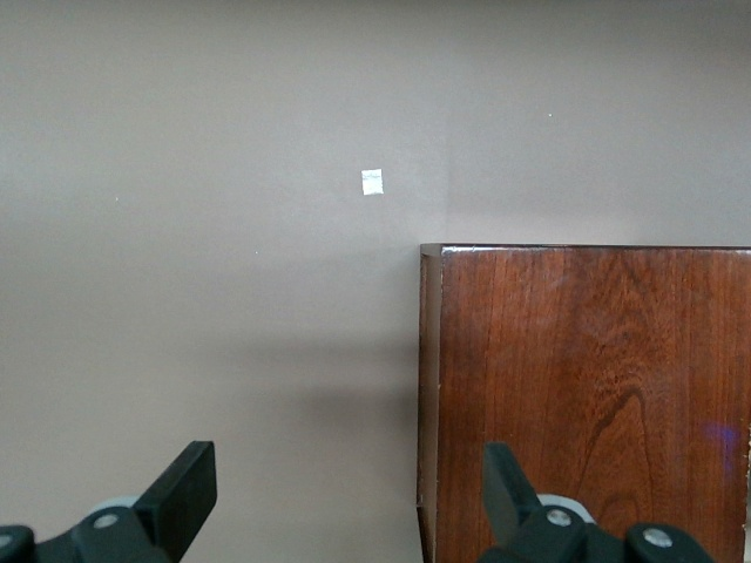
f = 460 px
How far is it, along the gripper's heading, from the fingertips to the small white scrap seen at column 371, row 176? The small white scrap seen at column 371, row 176 is 404 millimeters ahead.
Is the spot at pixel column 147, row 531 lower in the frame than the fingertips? Yes.
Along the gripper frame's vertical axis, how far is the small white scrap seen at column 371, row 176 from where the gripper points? In the gripper's own frame, the vertical correction needed to align with the small white scrap seen at column 371, row 176 is 161 millimeters up.
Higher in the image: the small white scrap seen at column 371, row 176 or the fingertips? In the image, the small white scrap seen at column 371, row 176 appears higher than the fingertips.
